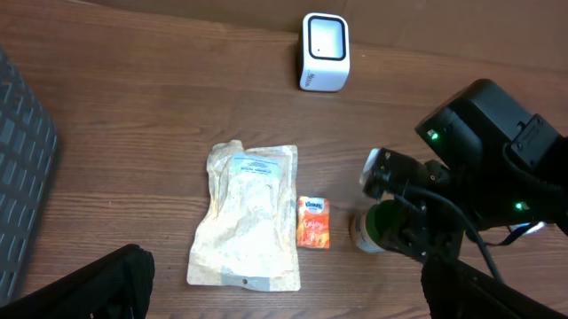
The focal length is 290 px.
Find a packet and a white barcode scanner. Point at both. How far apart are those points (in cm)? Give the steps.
Packet: at (312, 234), depth ~ 43.1 cm
White barcode scanner: at (324, 35), depth ~ 52.8 cm
Offset in the image plane ~ 34.1 cm
Depth offset = 52.8 - 43.1 = 9.7 cm
Straight-line distance = sqrt(offset in the image plane**2 + depth offset**2) = sqrt(34.1**2 + 9.7**2) = 35.5 cm
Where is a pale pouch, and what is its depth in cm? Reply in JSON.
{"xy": [243, 256], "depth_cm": 40.3}
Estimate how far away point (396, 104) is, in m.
0.599
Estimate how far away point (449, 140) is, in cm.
24.7
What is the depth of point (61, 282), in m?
0.067
